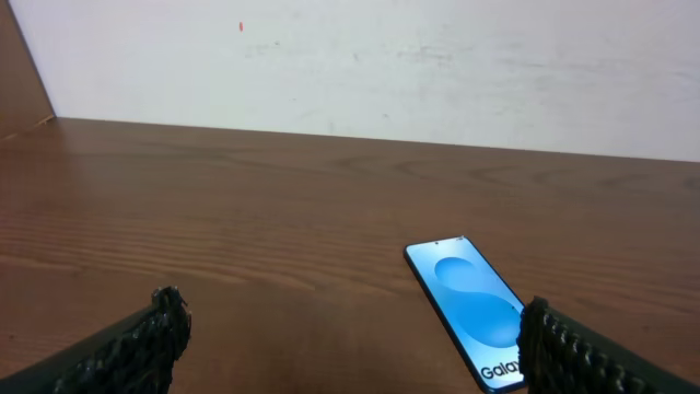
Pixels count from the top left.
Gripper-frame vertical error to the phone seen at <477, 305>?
Move 0.15 m down.
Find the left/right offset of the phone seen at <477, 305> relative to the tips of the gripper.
Around 0.11 m right.
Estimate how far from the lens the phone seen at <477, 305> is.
It's about 0.30 m away.
